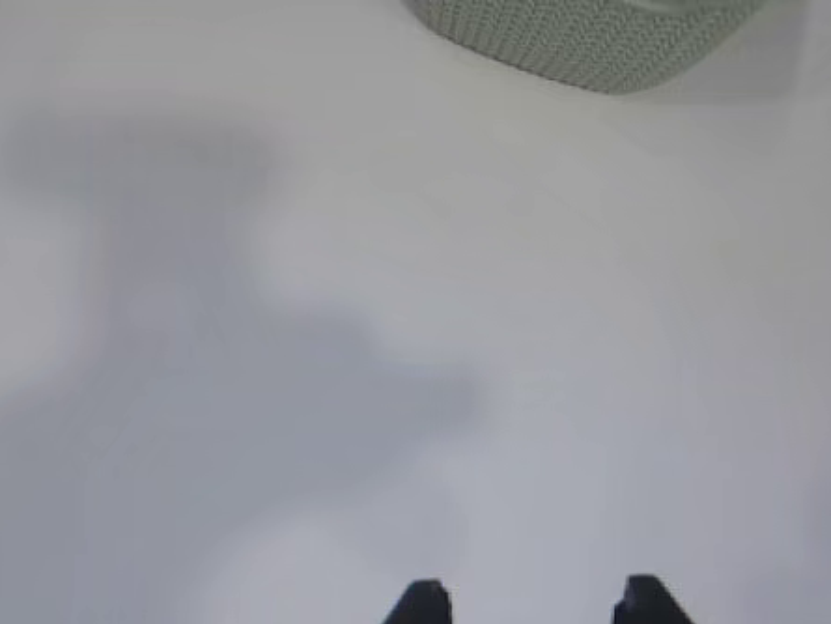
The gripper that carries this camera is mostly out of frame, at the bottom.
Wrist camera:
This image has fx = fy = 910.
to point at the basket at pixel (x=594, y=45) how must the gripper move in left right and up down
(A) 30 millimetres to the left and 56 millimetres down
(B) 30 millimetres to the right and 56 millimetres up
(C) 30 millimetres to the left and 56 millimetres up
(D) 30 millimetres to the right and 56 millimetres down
B
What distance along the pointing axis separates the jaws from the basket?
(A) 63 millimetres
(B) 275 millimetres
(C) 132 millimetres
B
